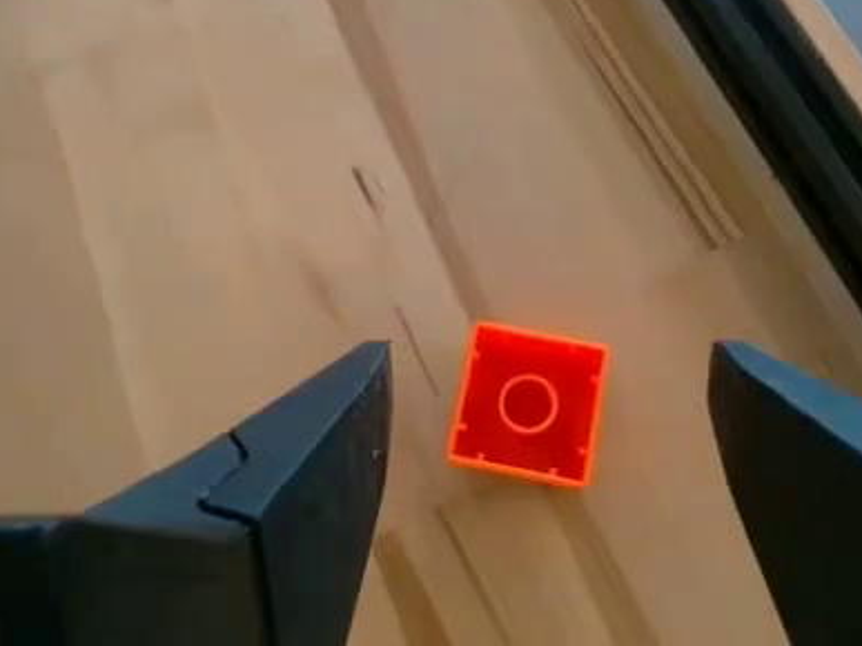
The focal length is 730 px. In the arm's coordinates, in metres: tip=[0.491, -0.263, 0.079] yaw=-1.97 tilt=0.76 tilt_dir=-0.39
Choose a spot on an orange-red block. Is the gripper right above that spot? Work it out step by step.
Orange-red block: pixel (533, 382)
Going straight down, the gripper lands at: (542, 430)
Offset right in the picture ~ -0.002 m
Offset up in the picture ~ 0.010 m
Picture right, in the arm's axes = (cos(yaw), sin(yaw)) = (cos(-1.97), sin(-1.97)) = (-0.389, -0.921)
Picture up, in the arm's axes = (-sin(yaw), cos(yaw)) = (0.921, -0.389)
Move = offset right * picture right + offset up * picture up = -0.002 * (-0.389, -0.921) + 0.010 * (0.921, -0.389) = (0.010, -0.002) m
Goal = tip + move = (0.491, -0.263) + (0.010, -0.002) = (0.501, -0.265) m
Distance to move = sqrt(0.010**2 + (-0.002)**2) = 0.010 m
Lined up (within 0.02 m)? 0.010 < 0.02, so yes
